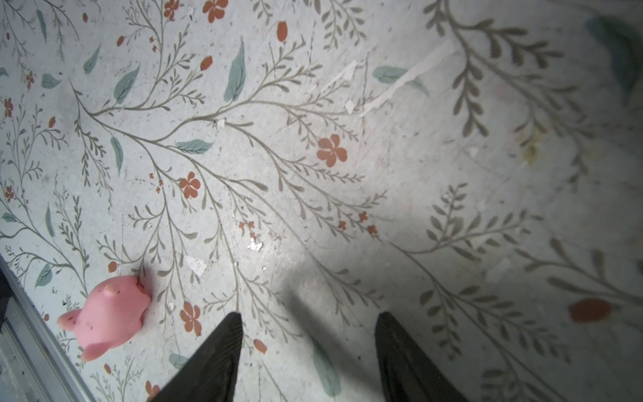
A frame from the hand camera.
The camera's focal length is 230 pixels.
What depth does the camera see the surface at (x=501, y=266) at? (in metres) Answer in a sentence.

The surface at (x=501, y=266) lies at roughly 0.081 m from the camera.

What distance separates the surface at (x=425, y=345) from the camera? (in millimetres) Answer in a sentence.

The z-distance from the camera to the surface at (x=425, y=345) is 90 mm.

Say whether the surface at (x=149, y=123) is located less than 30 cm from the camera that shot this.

Yes.

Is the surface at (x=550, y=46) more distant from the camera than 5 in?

No.

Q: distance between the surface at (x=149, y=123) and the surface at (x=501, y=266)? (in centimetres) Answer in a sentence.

The surface at (x=149, y=123) and the surface at (x=501, y=266) sit about 19.8 cm from each other.

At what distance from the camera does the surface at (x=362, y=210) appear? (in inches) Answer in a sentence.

Looking through the camera, the surface at (x=362, y=210) is about 3.9 in away.

